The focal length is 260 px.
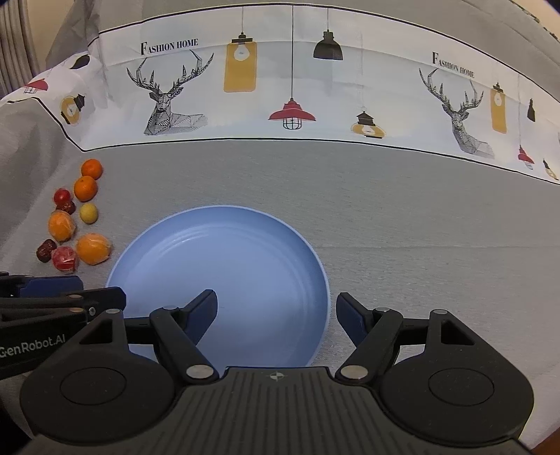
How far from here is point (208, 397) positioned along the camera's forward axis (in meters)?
0.048

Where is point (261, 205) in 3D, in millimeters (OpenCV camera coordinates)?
(-19, -34, 304)

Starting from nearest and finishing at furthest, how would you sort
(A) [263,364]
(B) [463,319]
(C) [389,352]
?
(C) [389,352] → (A) [263,364] → (B) [463,319]

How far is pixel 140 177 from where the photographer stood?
0.337 metres

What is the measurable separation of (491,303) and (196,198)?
375 mm

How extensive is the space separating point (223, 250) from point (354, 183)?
19.3cm

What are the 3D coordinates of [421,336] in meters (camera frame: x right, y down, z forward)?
(0.051, 0.036, 0.078)

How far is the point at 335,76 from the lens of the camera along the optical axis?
42.0 centimetres

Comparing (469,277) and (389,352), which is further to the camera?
(469,277)

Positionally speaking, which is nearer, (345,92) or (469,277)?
(469,277)

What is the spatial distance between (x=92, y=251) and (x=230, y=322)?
0.168m

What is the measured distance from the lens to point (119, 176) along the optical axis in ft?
1.113

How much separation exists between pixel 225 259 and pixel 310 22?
1.519ft

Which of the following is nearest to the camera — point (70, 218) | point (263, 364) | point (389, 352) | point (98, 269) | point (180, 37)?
point (389, 352)

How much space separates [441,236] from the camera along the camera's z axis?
0.913 feet

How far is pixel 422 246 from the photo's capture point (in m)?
0.269

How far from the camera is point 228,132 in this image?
1.345 feet

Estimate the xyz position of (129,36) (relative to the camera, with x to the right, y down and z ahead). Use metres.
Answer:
(-0.314, -0.420, 0.365)

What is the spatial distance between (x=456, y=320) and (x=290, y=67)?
1.604ft

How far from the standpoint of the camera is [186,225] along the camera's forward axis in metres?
0.260

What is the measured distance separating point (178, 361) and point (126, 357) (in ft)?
0.049

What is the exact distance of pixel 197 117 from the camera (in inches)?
16.99
